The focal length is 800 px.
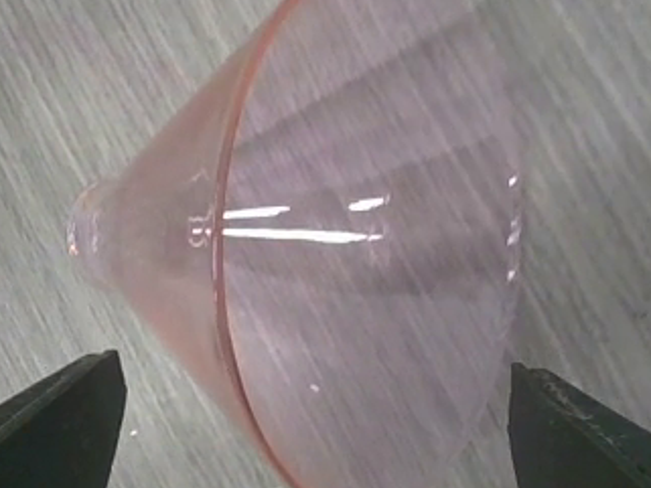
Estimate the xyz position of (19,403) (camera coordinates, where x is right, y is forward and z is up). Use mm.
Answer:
(-46, 117, -24)

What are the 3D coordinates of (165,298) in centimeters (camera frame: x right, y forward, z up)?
(-4.7, 23.1, -1.6)

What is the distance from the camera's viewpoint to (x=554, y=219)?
211 millimetres

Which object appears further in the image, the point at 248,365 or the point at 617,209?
the point at 248,365

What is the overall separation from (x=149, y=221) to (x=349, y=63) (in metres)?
0.07

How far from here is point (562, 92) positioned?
8.27 inches

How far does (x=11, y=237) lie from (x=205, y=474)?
0.312ft

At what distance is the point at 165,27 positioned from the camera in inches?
9.23

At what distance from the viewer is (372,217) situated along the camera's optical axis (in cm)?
22.1

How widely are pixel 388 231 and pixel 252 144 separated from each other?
46mm

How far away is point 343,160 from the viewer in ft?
0.73

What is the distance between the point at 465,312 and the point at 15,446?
0.14m

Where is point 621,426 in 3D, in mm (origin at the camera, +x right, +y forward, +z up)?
(41, 109, -25)

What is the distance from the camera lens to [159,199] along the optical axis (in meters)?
0.23

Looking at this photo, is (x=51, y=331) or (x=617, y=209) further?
(x=51, y=331)

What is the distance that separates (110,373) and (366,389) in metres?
0.09

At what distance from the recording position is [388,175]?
22.0cm

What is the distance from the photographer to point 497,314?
0.702 ft

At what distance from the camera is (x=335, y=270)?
0.734ft

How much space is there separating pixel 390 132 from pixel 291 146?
0.03 meters

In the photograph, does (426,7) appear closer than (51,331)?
Yes
